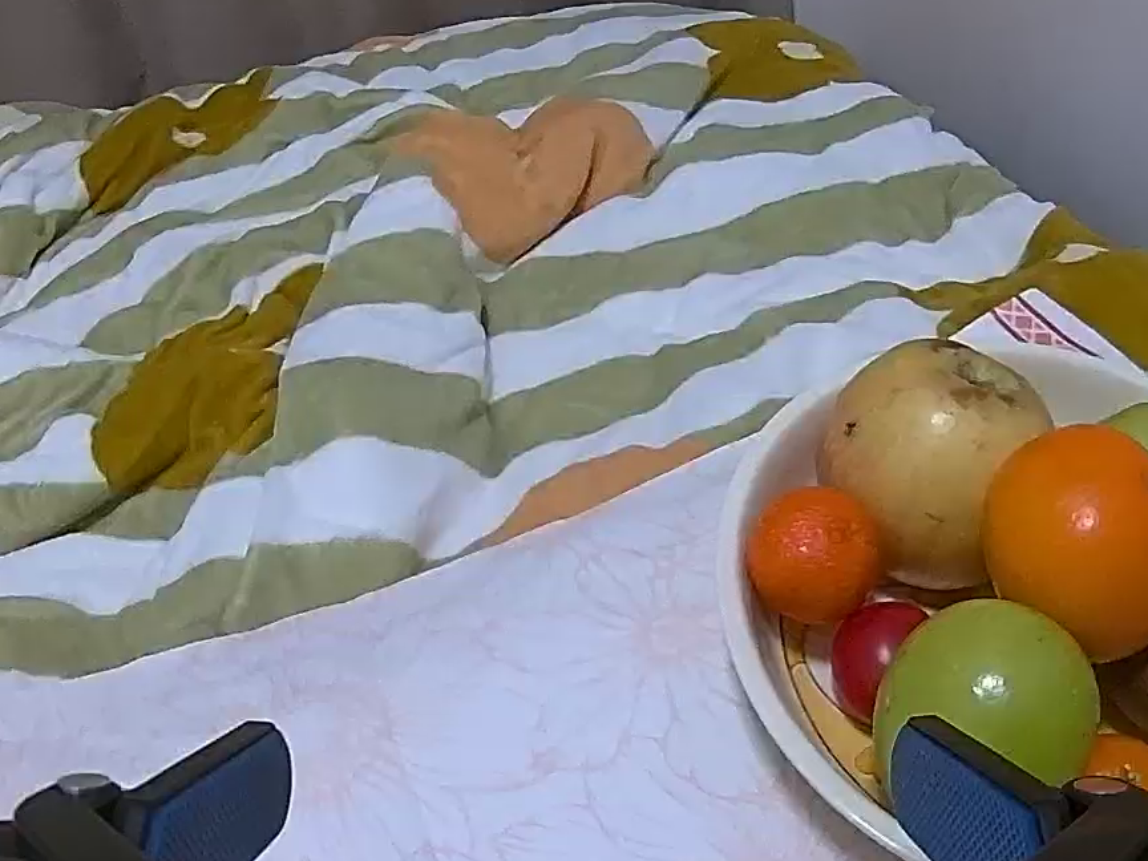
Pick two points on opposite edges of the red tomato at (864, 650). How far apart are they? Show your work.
Real size ≈ 2.9 cm
Opposite edges: (838, 699), (893, 601)
Size in pixels = √((893 − 838)² + (699 − 601)²) = 112 px
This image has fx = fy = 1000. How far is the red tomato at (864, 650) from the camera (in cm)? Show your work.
Distance = focal length × real size / size in pixels = 1000 × 2.9 / 112 = 25.9 cm
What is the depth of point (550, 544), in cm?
33.2
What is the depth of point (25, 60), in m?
1.014
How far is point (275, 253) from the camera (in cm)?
75.0
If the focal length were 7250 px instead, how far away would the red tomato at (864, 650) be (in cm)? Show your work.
Distance = focal length × real size / size in pixels = 7250 × 2.9 / 112 = 187.7 cm
